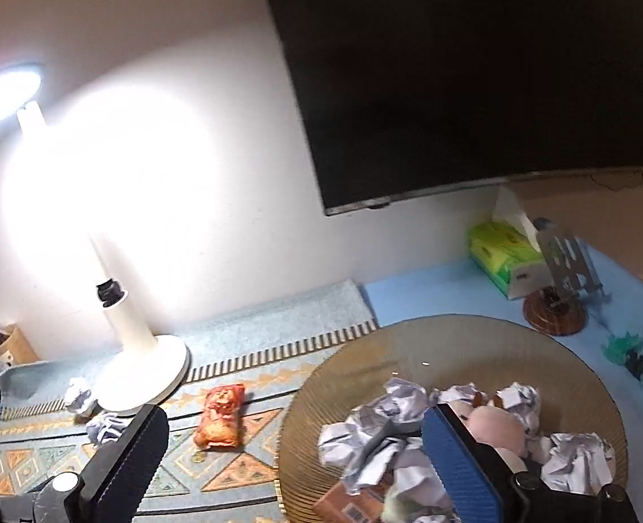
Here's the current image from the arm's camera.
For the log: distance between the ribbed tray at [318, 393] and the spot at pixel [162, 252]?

about 32.7 centimeters

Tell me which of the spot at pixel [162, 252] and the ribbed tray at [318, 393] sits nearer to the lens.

the ribbed tray at [318, 393]

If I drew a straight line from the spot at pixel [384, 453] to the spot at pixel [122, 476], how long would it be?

about 15.8 centimeters

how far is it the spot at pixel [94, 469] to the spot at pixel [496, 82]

about 45.9 centimeters

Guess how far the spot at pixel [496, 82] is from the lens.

about 33.0 centimeters

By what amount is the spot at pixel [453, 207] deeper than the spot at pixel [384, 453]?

about 32.4 centimeters

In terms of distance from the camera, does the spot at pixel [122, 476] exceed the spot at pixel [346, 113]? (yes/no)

no

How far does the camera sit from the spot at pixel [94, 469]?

about 6.3 centimeters

